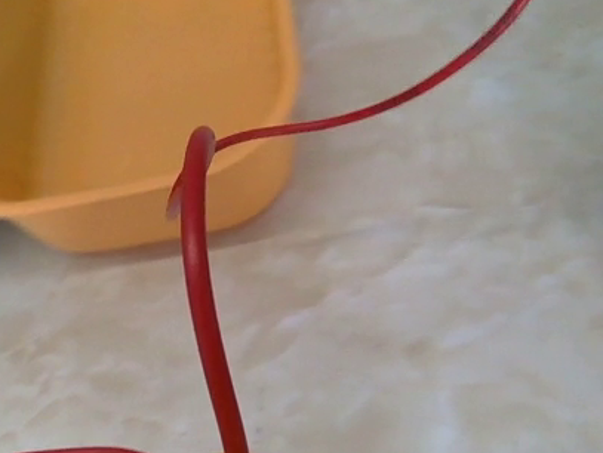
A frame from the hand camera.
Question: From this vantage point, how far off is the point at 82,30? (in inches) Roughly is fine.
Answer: 14 inches

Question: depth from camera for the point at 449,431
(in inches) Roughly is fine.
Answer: 9 inches

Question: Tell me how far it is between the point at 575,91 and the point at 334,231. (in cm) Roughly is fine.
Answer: 13 centimetres

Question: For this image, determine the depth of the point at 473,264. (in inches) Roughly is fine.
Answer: 10 inches

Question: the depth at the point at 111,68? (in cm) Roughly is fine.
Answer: 34 centimetres

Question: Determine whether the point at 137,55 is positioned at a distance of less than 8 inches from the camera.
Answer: no

